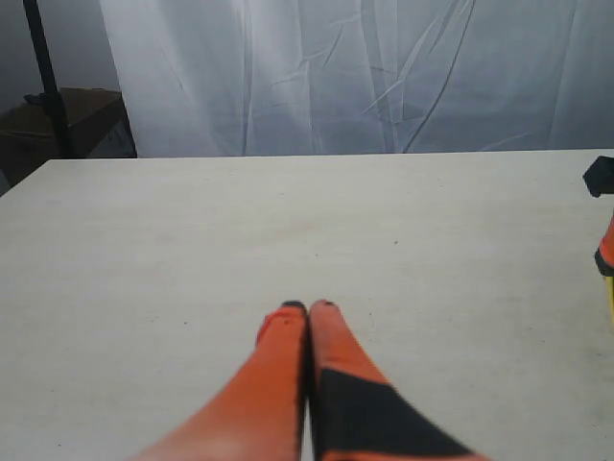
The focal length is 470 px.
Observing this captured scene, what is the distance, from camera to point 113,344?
0.383m

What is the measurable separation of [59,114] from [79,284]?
0.456 m

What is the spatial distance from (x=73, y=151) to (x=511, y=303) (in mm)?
745

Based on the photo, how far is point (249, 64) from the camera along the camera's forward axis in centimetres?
76.7

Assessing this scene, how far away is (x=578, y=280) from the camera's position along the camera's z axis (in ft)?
1.405

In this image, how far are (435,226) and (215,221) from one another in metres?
0.246

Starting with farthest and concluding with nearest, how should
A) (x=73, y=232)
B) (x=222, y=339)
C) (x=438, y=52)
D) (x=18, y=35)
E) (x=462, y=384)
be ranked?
(x=18, y=35)
(x=438, y=52)
(x=73, y=232)
(x=222, y=339)
(x=462, y=384)

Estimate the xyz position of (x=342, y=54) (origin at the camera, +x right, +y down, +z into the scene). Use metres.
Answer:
(0.058, -0.247, 0.757)

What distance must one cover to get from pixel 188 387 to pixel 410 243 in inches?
10.21

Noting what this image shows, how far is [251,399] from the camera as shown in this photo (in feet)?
0.242

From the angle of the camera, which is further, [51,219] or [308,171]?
[308,171]

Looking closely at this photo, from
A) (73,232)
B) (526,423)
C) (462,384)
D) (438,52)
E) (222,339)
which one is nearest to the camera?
(526,423)

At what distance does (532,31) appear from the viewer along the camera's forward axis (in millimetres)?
725

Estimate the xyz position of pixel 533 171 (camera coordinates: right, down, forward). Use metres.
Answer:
(0.299, -0.049, 0.624)

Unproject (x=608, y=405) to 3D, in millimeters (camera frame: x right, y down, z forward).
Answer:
(201, 131, 316)

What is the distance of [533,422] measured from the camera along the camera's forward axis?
1.012 feet

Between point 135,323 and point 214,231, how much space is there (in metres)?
0.146

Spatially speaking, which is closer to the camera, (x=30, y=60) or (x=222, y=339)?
(x=222, y=339)

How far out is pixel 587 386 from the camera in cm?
33.0

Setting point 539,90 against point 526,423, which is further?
point 539,90

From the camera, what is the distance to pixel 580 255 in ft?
1.512

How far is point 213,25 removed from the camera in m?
0.740

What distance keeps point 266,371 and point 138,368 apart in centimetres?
31.6
